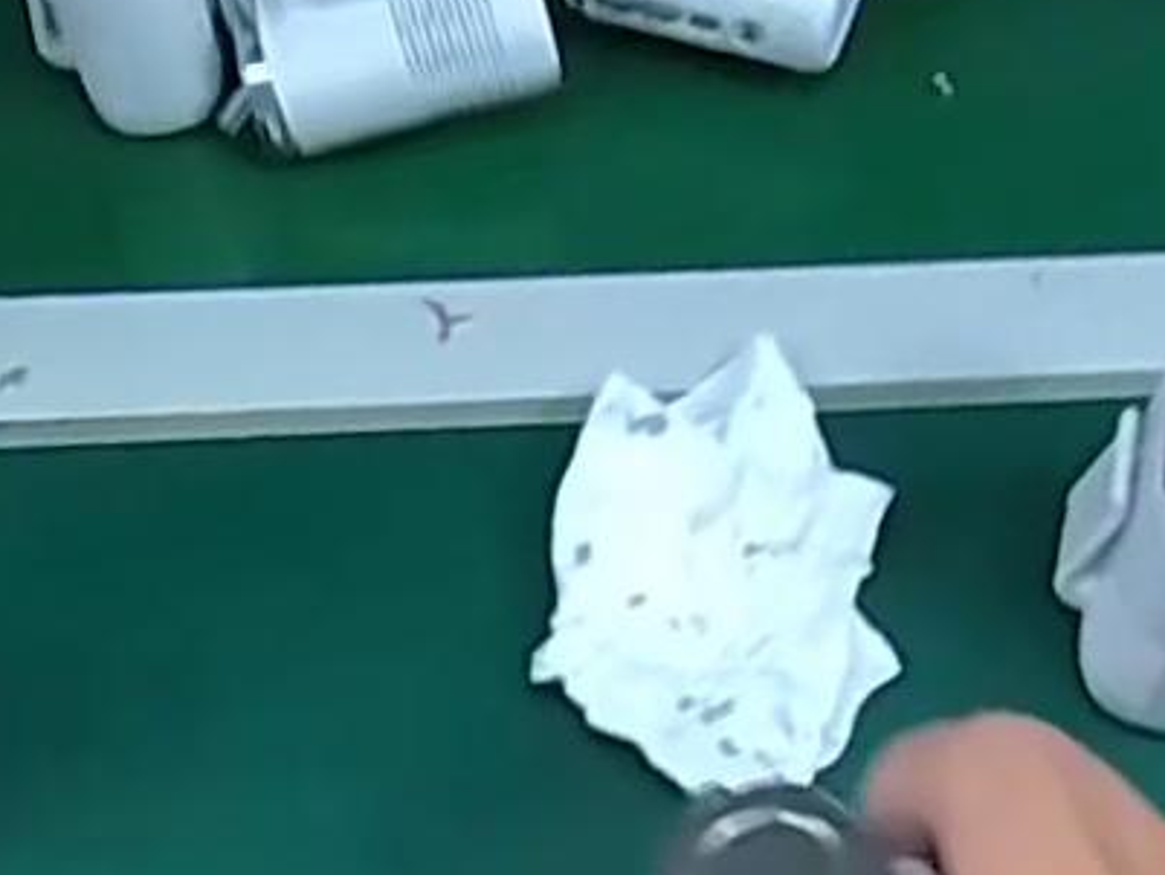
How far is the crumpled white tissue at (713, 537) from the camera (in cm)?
39.9
